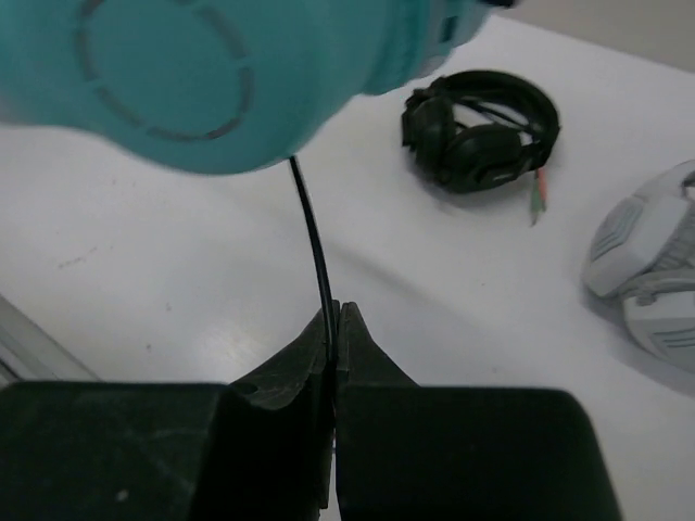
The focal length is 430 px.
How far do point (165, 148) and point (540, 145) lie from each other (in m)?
0.417

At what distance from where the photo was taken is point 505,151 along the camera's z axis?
0.414 m

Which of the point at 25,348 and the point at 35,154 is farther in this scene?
the point at 35,154

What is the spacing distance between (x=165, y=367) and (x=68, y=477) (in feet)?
1.275

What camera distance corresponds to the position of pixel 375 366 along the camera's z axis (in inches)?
3.48

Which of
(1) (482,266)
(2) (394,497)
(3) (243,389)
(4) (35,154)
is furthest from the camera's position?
(4) (35,154)

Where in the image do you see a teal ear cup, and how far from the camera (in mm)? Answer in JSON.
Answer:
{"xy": [216, 77], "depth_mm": 91}

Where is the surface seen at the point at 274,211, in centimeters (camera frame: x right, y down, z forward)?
(-9.0, -5.0, 46.2)

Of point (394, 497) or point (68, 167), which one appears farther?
point (68, 167)

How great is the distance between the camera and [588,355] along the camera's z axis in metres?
0.367

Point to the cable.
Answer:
(314,244)

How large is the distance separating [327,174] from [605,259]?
0.292 metres

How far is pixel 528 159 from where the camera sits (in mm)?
429

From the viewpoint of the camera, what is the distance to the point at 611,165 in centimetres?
47.6

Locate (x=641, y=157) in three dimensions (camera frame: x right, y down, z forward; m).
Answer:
(0.324, -0.113, 0.481)

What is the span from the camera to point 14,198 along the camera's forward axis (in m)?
0.489

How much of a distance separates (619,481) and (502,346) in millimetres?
127

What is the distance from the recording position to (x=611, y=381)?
1.162 feet

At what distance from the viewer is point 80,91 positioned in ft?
0.313
